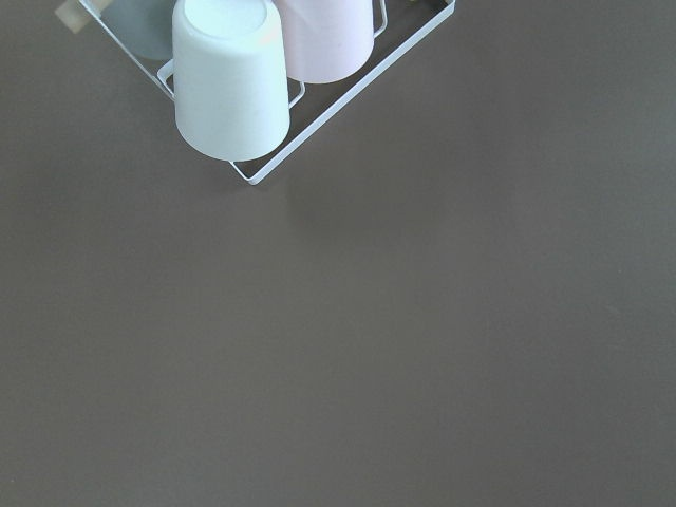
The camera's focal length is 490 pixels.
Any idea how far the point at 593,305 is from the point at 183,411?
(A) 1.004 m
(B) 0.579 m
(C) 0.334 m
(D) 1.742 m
C
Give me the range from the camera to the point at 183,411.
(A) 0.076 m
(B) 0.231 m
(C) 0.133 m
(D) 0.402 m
D
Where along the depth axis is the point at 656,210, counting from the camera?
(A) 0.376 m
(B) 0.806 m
A
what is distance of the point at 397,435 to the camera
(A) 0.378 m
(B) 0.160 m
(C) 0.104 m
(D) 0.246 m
A
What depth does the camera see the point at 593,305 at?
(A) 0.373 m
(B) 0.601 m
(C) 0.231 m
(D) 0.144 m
A
